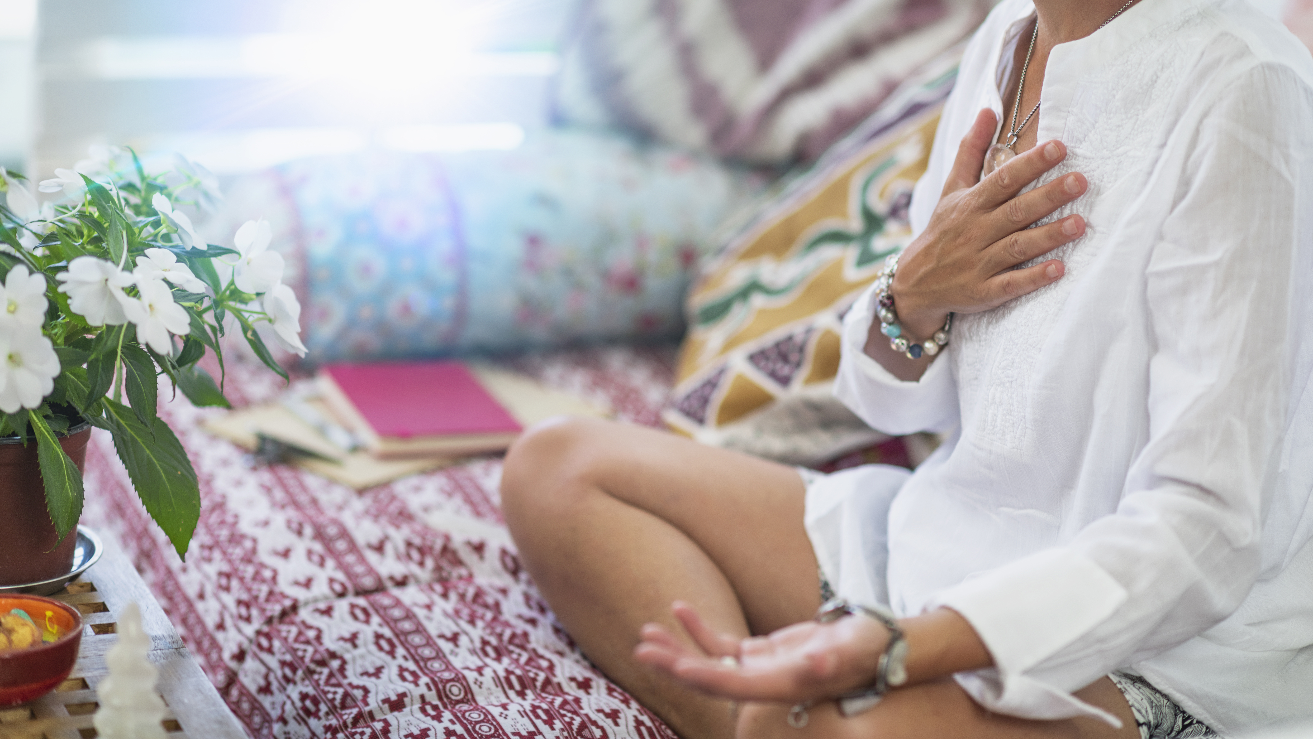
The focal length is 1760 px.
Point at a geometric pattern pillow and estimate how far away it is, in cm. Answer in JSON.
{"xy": [801, 290], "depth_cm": 162.3}
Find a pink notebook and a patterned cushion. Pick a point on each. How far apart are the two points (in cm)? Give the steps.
Pink notebook: pixel (419, 408), depth ≈ 160.8 cm
Patterned cushion: pixel (490, 242), depth ≈ 173.3 cm
Gap in the image plane ≈ 17.0 cm
Depth gap = 173.3 - 160.8 = 12.5 cm
Distance = √(gap in the image plane² + depth gap²) = √(17.0² + 12.5²) = 21.1 cm
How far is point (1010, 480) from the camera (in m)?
1.133
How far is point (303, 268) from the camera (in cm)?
165.4
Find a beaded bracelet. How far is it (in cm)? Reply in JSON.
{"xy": [893, 319], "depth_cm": 121.0}
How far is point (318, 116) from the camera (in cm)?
217.2
